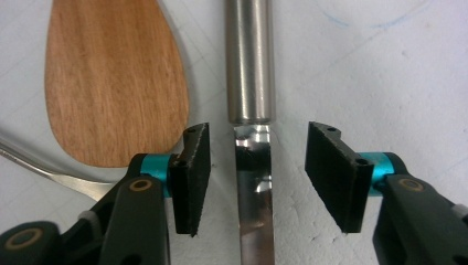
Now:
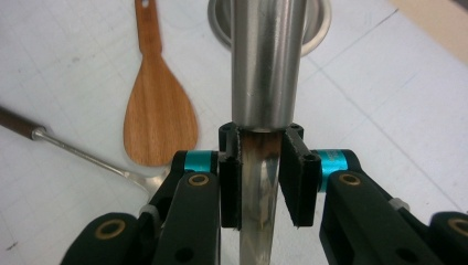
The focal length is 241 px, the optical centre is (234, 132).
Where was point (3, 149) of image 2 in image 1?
out of view
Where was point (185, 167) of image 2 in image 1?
on the gripper
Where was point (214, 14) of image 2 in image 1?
out of view
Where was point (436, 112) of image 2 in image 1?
out of view
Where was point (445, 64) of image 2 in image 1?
out of view
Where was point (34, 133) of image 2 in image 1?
out of view
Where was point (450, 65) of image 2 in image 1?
out of view
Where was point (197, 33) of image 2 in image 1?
out of view
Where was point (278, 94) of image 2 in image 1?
moved
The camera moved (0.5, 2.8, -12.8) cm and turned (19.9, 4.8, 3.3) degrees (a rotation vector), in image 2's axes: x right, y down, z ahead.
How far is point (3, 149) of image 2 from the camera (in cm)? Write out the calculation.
Match in image 1: out of view, so can't triangulate
Depth: about 24.3 cm
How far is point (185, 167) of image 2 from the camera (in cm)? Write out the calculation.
Match in image 1: it moves with the camera, so can't triangulate
Depth: about 8.4 cm
